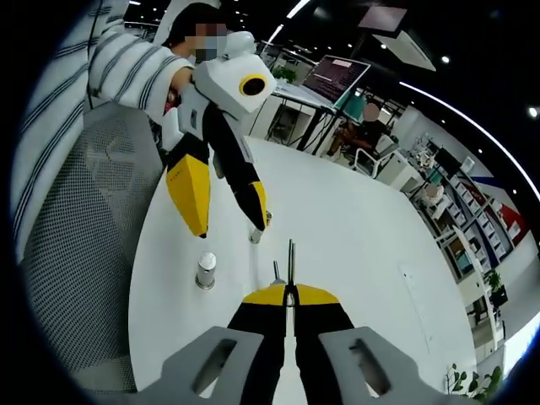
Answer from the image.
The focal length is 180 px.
Which sits further from the lens, pixel x=350, y=122 or pixel x=230, y=226?
Between pixel x=230, y=226 and pixel x=350, y=122, the more distant from the lens is pixel x=350, y=122.
Which sits further from the lens, pixel x=295, y=165 or pixel x=299, y=71?
Between pixel x=299, y=71 and pixel x=295, y=165, the more distant from the lens is pixel x=299, y=71.
Which sits further from the lens, pixel x=317, y=117 or pixel x=402, y=146?
Between pixel x=402, y=146 and pixel x=317, y=117, the more distant from the lens is pixel x=402, y=146.
the depth at pixel x=282, y=197?
Pixel x=282, y=197 appears at a camera distance of 0.386m.
